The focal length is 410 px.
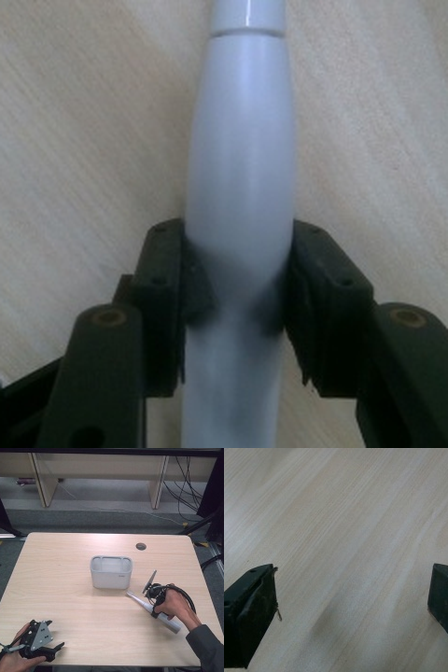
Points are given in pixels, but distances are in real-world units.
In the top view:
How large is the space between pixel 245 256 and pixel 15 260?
0.238 feet

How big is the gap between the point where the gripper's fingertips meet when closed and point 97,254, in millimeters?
37

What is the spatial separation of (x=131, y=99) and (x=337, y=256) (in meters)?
0.064

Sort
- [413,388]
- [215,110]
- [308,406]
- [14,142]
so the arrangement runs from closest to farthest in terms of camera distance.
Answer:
[413,388] < [215,110] < [14,142] < [308,406]

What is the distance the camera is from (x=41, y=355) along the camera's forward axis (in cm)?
12.4

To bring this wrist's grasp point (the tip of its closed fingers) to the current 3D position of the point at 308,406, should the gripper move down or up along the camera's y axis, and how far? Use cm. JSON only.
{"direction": "down", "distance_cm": 5.2}

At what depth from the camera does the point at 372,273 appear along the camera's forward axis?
120 millimetres

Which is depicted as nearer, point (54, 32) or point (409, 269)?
point (54, 32)

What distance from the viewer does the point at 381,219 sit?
4.54 inches

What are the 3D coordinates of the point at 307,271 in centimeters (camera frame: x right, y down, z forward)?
(1.7, 1.0, 8.4)

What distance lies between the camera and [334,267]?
0.078 meters

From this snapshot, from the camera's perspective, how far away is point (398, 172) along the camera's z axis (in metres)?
0.112

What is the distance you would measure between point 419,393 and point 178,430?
0.091 m

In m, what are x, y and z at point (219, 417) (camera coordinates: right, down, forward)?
(-0.001, 0.044, 0.092)

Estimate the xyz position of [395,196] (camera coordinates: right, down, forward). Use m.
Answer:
(0.046, -0.007, 0.114)

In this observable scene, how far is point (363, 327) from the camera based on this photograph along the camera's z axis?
0.074 m

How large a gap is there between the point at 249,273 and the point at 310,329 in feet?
0.053

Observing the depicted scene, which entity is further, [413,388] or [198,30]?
[198,30]

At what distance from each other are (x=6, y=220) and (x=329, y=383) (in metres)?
0.094

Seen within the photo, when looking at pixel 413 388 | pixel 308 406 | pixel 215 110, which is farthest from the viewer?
pixel 308 406

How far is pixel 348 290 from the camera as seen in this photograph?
0.072 metres

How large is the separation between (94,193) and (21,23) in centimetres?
4.6

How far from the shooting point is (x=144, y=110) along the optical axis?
104 mm

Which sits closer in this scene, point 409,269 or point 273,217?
point 273,217

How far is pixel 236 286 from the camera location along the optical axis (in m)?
0.085

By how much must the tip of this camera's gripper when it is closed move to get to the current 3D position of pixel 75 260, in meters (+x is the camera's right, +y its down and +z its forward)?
(-0.044, 0.004, 0.003)

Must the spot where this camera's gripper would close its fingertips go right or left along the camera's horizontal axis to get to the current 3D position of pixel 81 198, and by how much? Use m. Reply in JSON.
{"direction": "left", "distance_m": 0.041}
